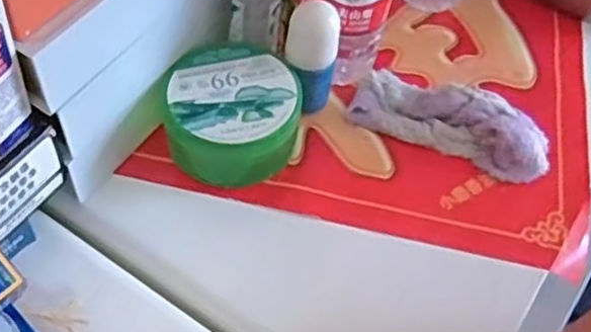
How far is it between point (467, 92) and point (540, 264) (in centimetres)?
13.6

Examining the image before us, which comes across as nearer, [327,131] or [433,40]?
[327,131]

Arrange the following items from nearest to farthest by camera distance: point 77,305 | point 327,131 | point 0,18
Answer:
point 0,18, point 77,305, point 327,131

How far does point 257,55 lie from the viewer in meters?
0.50

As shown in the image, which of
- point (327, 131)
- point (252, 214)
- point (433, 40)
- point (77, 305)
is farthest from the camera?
point (433, 40)

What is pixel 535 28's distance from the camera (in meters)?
0.61

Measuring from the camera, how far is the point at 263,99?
0.48m

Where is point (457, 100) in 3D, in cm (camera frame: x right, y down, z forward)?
(12.0, -4.9, 52.7)

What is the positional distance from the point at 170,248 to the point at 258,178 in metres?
0.08

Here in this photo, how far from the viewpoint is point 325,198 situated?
0.50 m

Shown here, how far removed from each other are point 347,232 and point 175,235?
12.1 cm

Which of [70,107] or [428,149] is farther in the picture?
[428,149]

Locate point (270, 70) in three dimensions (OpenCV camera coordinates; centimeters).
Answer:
(-1.9, -6.9, 49.4)

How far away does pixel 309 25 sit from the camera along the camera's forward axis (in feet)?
1.60

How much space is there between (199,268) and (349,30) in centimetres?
20.3

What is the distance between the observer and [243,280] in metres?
0.46

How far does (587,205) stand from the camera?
51.6 centimetres

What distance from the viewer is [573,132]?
0.56 meters

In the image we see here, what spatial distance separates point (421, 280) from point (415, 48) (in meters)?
0.21

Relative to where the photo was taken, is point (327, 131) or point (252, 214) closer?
point (252, 214)

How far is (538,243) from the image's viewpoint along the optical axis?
1.619ft

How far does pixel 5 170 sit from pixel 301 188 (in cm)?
20.6

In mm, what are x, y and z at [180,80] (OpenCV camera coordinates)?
(-83, -61, 483)
